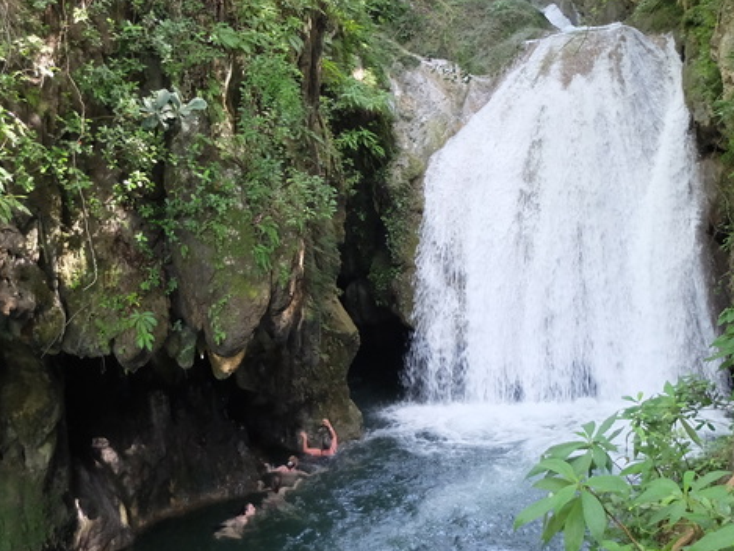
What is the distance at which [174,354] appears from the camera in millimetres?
9265

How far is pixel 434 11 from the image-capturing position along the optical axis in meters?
17.9

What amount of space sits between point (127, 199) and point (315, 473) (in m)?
4.60

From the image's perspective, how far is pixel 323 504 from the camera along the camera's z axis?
1025cm

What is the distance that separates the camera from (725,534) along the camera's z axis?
2.79 metres

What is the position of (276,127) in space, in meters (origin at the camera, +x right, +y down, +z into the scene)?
(-1.05, -1.68, 9.81)

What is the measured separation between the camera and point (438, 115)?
15.7 m

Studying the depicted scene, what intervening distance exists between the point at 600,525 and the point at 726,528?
1.34 feet

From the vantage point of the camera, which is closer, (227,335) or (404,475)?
(227,335)

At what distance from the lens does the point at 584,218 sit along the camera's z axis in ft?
44.9

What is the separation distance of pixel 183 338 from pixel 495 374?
19.8 feet

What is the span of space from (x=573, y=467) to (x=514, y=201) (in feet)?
36.4

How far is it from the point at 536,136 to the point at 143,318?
838 centimetres

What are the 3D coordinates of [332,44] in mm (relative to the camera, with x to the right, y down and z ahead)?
(-567, -3526, 13330)

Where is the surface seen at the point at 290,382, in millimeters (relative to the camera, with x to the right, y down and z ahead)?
(-1071, 1449, 11779)

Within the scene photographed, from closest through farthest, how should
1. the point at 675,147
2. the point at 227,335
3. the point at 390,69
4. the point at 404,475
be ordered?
1. the point at 227,335
2. the point at 404,475
3. the point at 675,147
4. the point at 390,69

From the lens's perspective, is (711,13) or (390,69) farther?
(390,69)

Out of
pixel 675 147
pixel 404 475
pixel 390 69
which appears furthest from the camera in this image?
pixel 390 69

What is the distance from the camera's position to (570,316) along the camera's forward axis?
13390mm

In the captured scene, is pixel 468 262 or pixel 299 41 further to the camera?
pixel 468 262

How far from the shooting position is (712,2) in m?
9.92

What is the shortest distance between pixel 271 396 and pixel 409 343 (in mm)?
3547

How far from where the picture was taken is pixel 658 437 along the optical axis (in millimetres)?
4698
